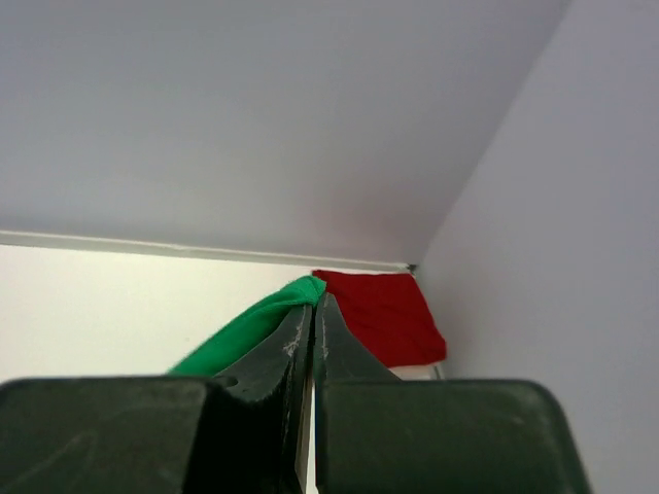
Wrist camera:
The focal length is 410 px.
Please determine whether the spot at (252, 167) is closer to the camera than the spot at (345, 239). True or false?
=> True.
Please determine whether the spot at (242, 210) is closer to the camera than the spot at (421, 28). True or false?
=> False.
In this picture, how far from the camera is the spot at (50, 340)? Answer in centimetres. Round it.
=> It's about 65 cm away.
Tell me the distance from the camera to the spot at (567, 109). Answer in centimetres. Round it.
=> The spot at (567, 109) sits about 59 cm away.
